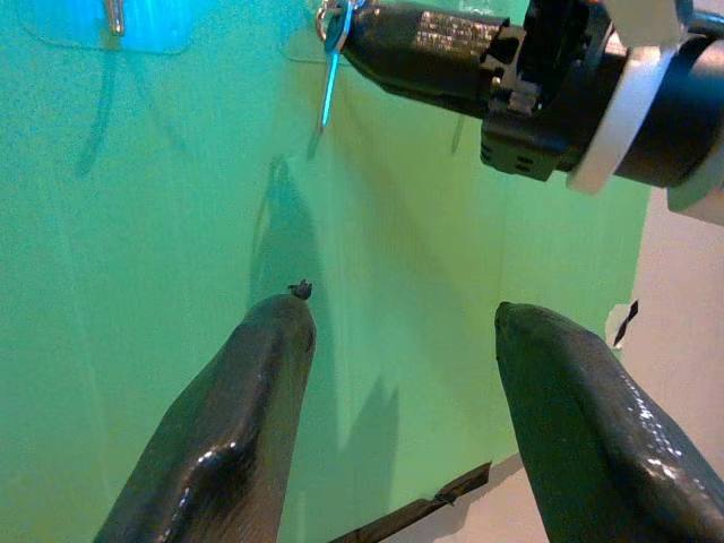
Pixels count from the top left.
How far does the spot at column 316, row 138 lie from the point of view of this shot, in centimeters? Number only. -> 21.3
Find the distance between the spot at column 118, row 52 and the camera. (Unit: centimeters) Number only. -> 16.2
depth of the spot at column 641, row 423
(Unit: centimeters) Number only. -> 6.2
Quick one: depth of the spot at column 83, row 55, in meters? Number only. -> 0.157
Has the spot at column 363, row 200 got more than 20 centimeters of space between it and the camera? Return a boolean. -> True
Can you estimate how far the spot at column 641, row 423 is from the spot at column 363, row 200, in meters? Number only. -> 0.187
